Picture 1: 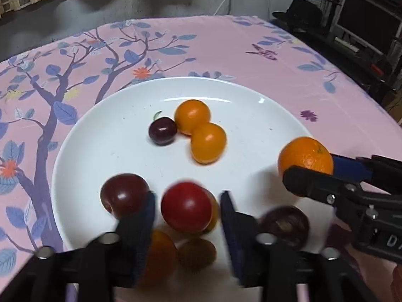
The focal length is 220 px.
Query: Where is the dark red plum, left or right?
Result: left
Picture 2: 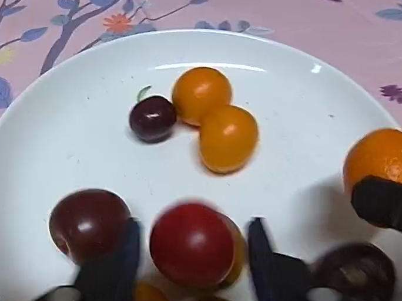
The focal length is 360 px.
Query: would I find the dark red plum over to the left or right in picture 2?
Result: left
